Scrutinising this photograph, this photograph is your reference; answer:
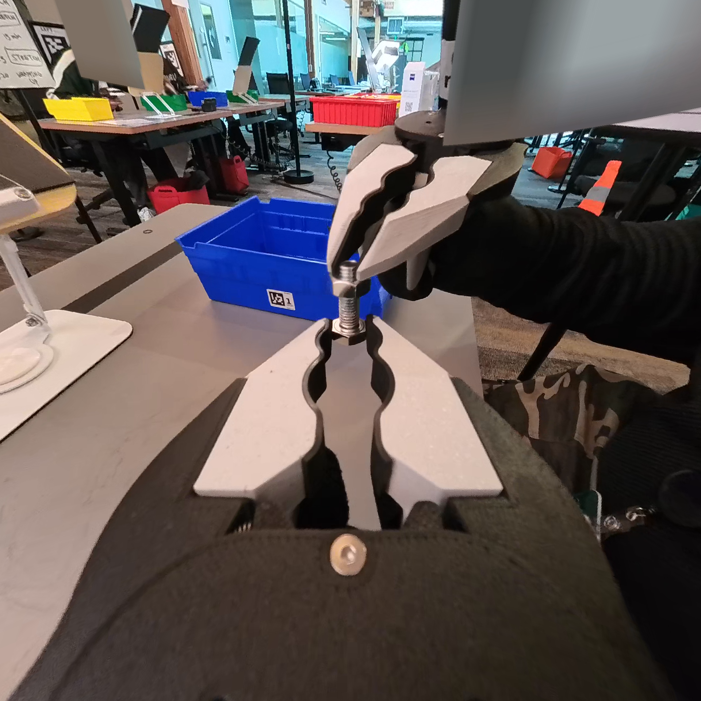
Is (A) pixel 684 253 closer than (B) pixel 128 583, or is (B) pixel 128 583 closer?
(B) pixel 128 583

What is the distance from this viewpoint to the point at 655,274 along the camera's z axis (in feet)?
0.872

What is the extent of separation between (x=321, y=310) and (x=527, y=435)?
29.6cm

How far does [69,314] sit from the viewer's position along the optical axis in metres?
0.433

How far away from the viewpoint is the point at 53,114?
6.034 feet

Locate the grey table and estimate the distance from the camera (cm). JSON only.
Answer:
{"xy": [171, 379], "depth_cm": 35.1}

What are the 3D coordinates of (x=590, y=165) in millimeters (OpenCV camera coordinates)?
(1989, -1530, 2433)

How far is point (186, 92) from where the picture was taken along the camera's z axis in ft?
8.738

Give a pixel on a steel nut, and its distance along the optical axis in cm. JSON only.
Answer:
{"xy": [343, 284], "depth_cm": 12.2}

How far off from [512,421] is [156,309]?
0.523 m

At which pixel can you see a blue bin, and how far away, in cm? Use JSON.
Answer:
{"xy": [242, 273], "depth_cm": 40.6}

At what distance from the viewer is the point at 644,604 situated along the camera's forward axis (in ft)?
0.569

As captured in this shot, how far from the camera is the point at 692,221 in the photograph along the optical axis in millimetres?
276

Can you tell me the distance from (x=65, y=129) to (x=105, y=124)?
0.743ft

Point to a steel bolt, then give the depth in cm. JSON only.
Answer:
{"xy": [349, 311], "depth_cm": 13.3}

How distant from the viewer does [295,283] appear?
39.1 centimetres

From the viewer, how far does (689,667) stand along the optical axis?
0.148 metres

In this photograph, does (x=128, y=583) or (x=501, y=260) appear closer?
(x=128, y=583)

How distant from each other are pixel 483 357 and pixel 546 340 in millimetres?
769

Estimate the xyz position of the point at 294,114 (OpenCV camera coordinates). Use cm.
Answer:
(-61.6, -259.2, 323.5)
